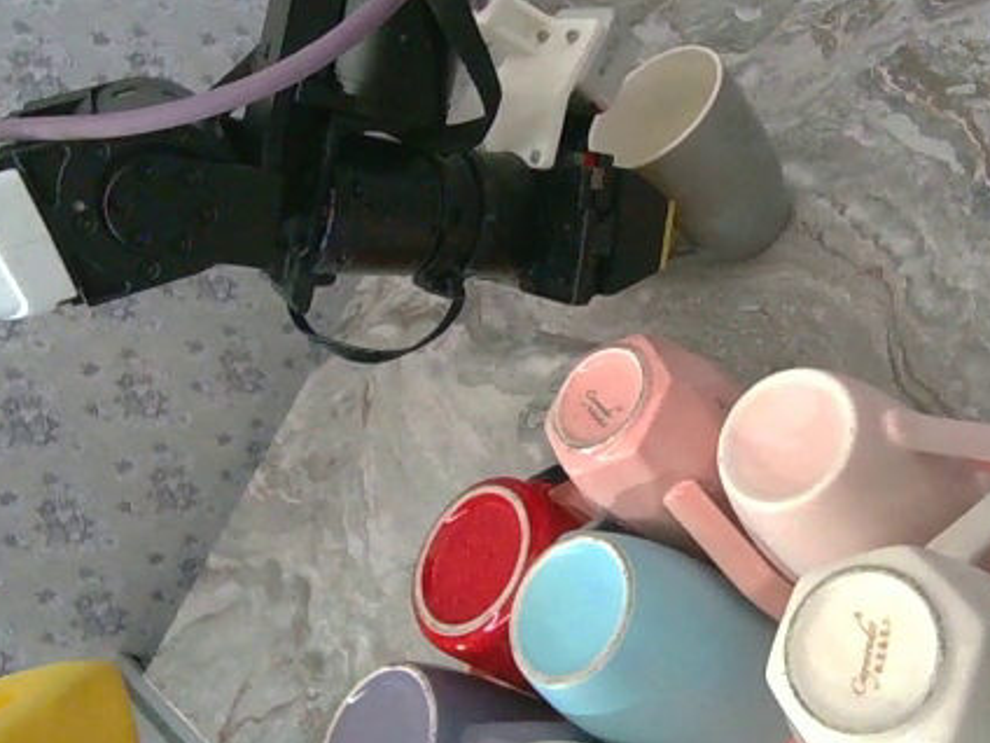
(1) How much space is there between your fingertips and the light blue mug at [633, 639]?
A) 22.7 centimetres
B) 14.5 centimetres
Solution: A) 22.7 centimetres
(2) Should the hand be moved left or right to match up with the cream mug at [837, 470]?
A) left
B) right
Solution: B) right
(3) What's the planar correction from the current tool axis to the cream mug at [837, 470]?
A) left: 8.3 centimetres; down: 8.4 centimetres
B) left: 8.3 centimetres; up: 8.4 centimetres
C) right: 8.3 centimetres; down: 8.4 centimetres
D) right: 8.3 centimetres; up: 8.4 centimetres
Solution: C) right: 8.3 centimetres; down: 8.4 centimetres
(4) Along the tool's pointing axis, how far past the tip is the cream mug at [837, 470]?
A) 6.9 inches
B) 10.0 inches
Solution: A) 6.9 inches
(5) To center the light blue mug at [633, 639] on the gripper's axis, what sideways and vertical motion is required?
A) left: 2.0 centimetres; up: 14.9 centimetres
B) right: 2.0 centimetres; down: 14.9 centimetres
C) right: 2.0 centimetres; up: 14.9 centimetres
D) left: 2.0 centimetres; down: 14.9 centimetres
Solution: B) right: 2.0 centimetres; down: 14.9 centimetres
